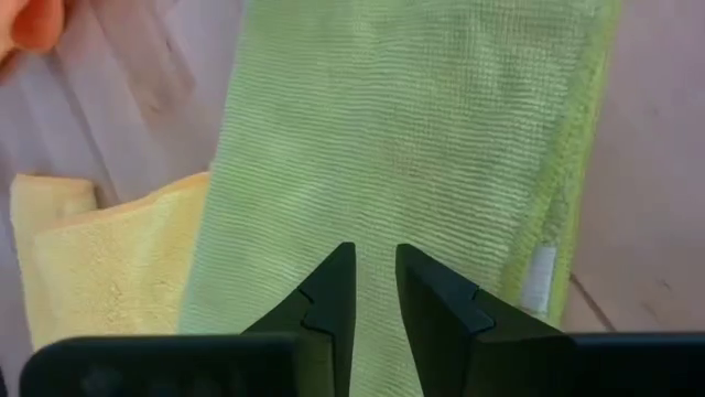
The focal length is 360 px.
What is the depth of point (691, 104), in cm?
10.0
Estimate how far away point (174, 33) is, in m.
0.19
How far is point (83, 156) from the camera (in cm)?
22.5
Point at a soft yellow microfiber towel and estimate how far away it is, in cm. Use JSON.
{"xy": [104, 258], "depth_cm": 20.0}
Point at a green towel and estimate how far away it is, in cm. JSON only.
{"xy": [412, 105], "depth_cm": 12.9}
